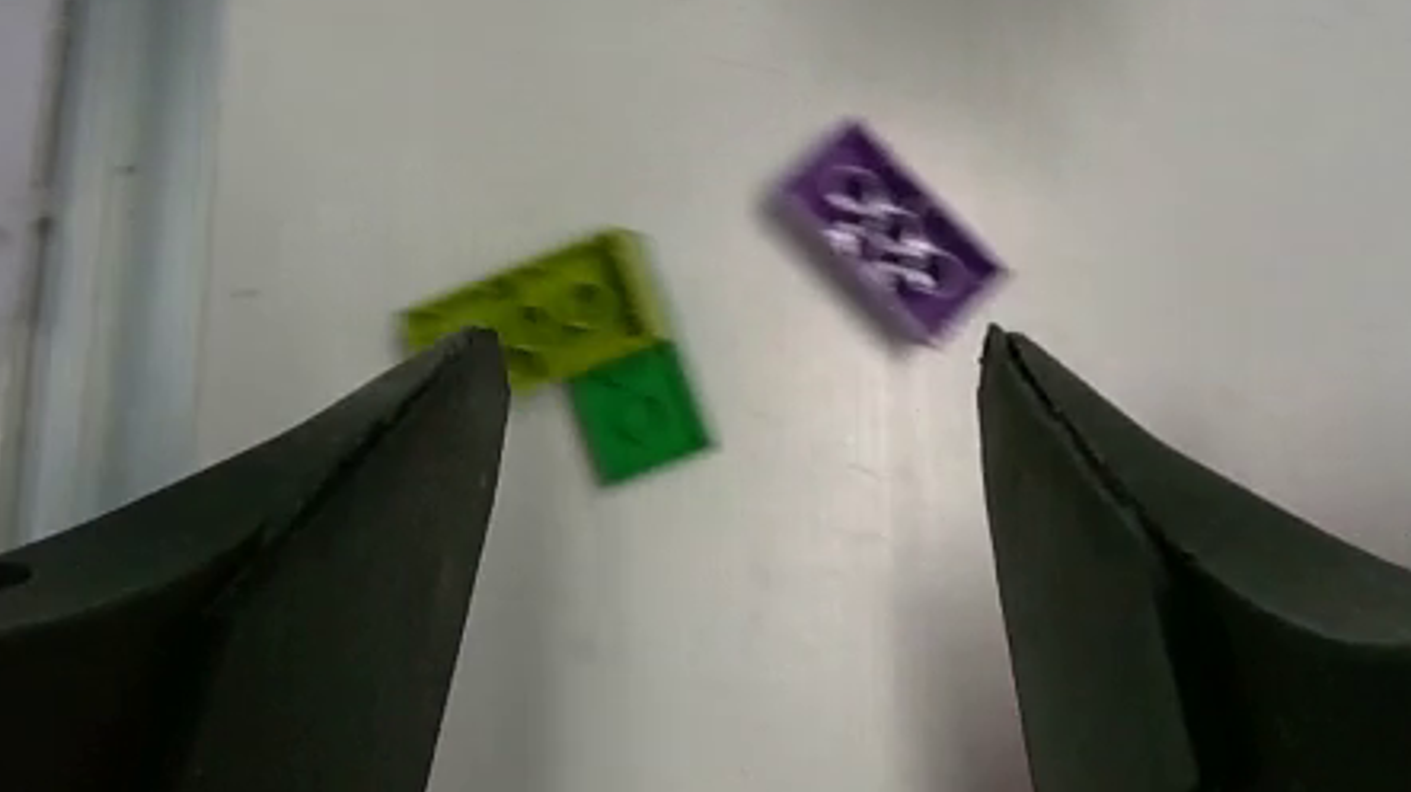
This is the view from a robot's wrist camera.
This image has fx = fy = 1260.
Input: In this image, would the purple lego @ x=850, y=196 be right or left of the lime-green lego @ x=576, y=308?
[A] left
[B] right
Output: B
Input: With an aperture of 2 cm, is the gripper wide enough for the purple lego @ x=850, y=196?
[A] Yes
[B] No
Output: B
